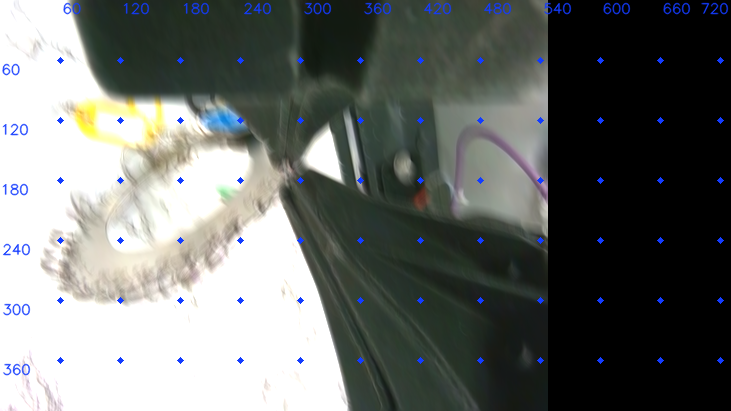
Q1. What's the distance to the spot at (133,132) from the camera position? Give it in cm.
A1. It's 23.2 centimeters away.

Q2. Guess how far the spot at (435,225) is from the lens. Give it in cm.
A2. It's about 10.8 centimeters away.

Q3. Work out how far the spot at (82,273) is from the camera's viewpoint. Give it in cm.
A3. I'd estimate 15.9 centimeters.

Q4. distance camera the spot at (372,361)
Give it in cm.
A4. It's about 8.3 centimeters away.

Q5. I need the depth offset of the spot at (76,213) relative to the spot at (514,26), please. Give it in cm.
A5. Estimated 19.1 centimeters.

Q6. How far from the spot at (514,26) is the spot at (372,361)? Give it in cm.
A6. ~7.6 centimeters

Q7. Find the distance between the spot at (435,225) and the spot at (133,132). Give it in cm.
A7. My estimate is 20.2 centimeters.

